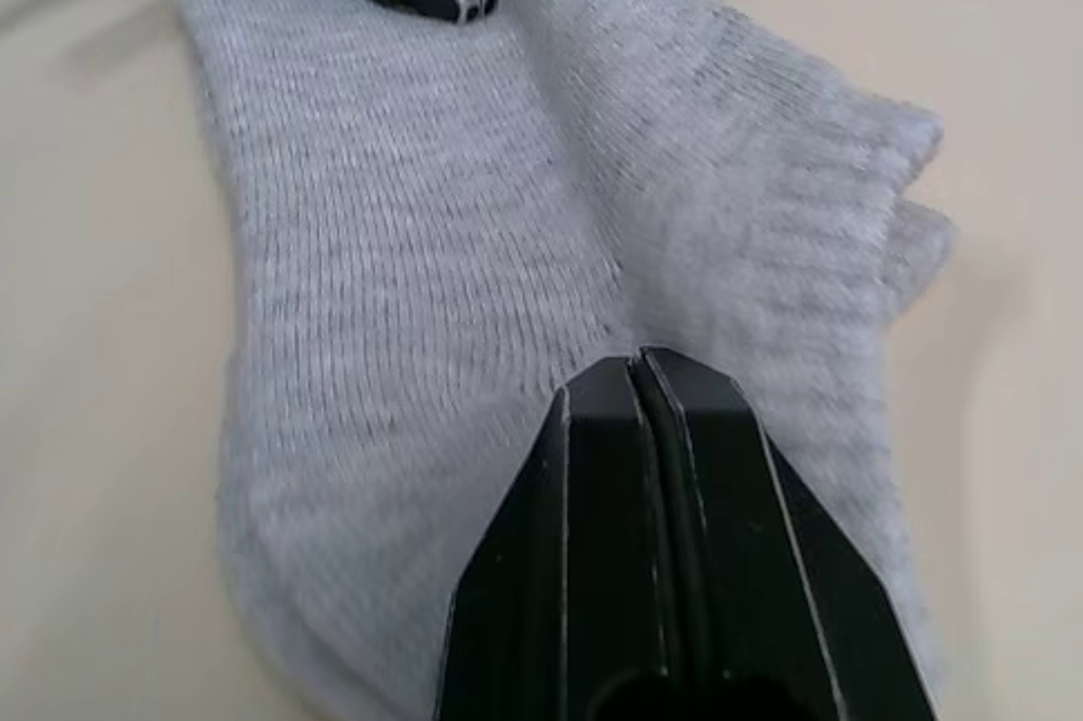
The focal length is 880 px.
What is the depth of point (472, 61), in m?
0.14
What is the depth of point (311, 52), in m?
0.14
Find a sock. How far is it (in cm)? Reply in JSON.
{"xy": [574, 179], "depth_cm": 12.2}
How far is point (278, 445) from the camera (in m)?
0.10
